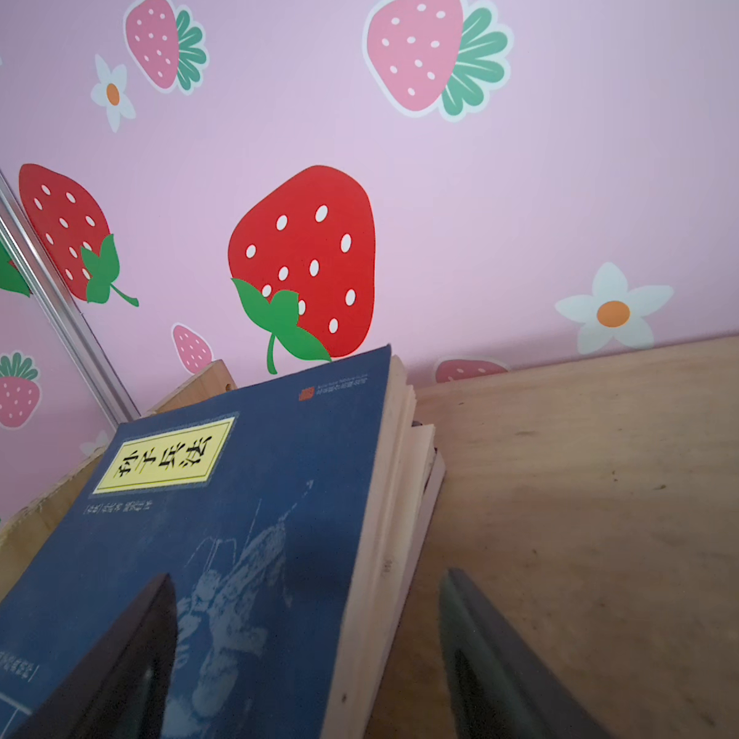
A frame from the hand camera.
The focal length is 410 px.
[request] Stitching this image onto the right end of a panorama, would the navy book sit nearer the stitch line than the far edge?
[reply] Yes.
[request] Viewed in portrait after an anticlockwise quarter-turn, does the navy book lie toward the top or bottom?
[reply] Bottom.
